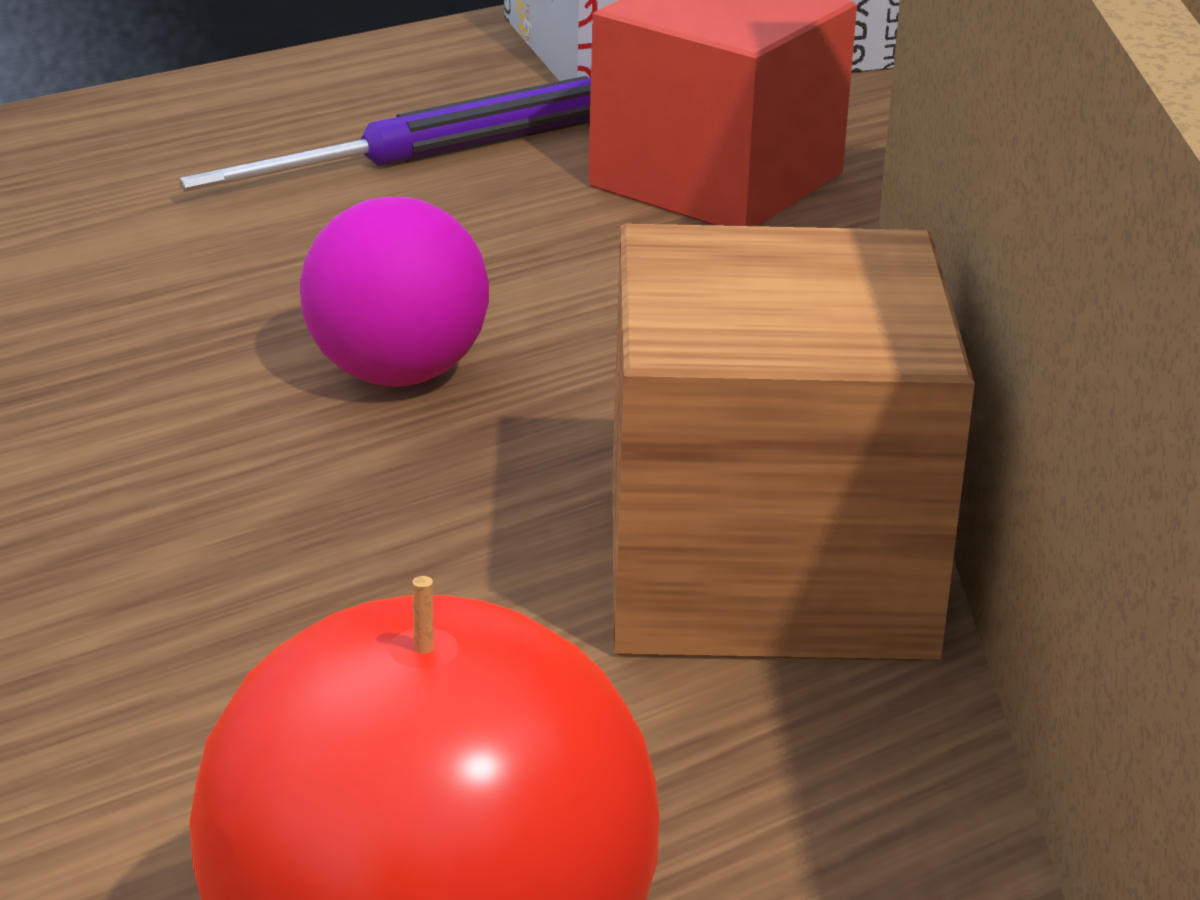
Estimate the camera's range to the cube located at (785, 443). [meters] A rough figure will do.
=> ~0.37 m
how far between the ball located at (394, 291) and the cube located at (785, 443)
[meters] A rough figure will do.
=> ~0.11 m
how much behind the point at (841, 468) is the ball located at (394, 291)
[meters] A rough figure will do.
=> ~0.07 m
